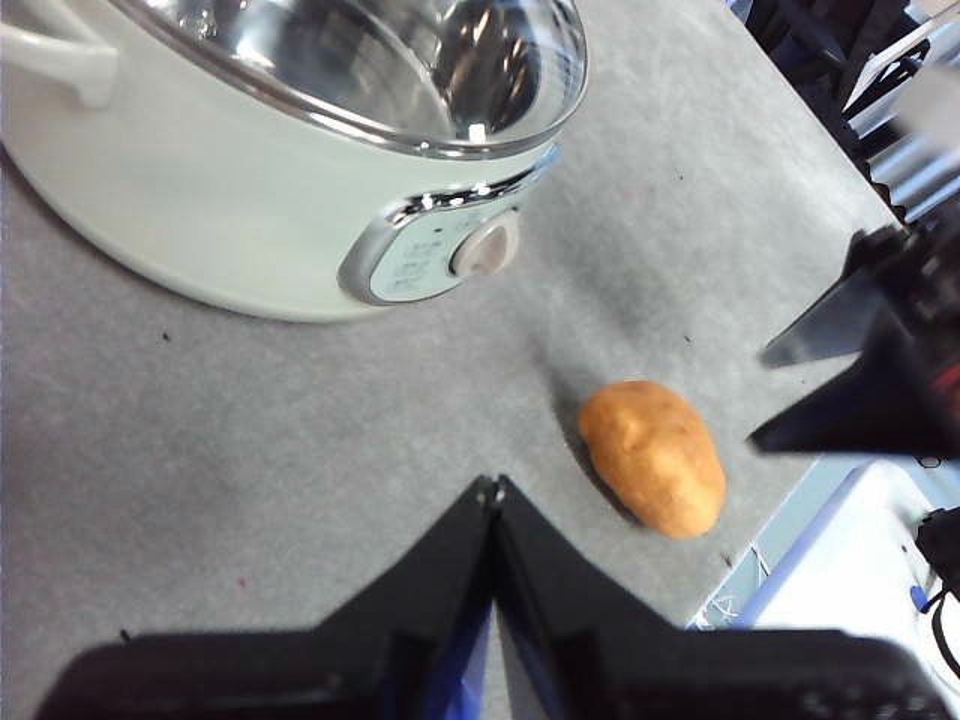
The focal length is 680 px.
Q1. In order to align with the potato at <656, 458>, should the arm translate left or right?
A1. Should be right.

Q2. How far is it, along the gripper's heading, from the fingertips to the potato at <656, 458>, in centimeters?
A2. About 21.4 cm along the axis.

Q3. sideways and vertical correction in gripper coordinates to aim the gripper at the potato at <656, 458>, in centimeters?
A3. It's 8.6 cm right and 10.3 cm down.

